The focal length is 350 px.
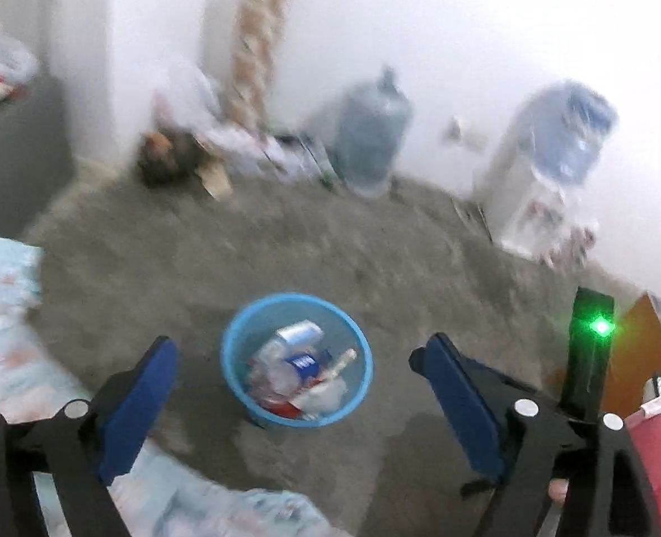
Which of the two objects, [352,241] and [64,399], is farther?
[352,241]

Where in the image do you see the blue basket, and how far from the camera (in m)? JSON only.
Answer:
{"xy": [239, 323], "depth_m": 0.576}

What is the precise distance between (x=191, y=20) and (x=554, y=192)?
1.598m

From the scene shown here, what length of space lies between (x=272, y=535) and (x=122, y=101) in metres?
1.242

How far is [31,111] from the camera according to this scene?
62.8cm

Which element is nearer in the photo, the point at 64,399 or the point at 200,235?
the point at 64,399

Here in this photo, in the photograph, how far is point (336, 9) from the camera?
102.3cm

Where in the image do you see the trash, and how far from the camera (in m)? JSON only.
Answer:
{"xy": [300, 368], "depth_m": 0.546}

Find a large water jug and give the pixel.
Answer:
[370,132]

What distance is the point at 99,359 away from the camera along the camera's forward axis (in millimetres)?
642

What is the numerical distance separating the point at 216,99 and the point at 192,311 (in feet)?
2.942

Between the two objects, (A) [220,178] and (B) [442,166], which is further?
(B) [442,166]

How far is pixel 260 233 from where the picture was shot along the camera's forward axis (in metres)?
1.043

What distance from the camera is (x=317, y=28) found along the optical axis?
1.085 metres

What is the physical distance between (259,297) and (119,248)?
1.432 feet

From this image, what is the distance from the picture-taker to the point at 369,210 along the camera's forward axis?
126.5cm

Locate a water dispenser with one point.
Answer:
(547,172)

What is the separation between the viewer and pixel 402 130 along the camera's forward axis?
119.8 cm

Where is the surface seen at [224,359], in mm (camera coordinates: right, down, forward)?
(-171, 150, 532)

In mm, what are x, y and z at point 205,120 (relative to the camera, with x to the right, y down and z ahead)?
(-482, -580, 1197)

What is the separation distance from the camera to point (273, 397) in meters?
0.538

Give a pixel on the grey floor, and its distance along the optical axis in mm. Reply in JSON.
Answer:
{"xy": [200, 261], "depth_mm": 908}
